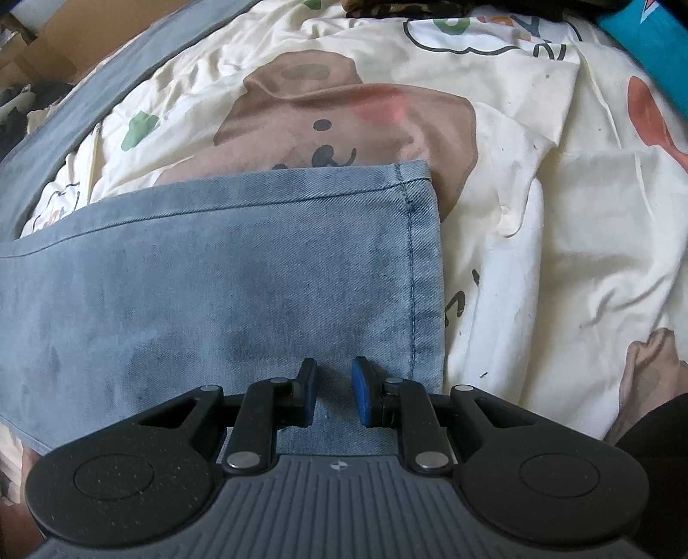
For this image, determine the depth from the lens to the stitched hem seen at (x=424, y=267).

15.5cm

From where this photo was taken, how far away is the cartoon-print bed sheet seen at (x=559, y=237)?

13.9cm

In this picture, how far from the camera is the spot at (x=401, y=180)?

16.2cm

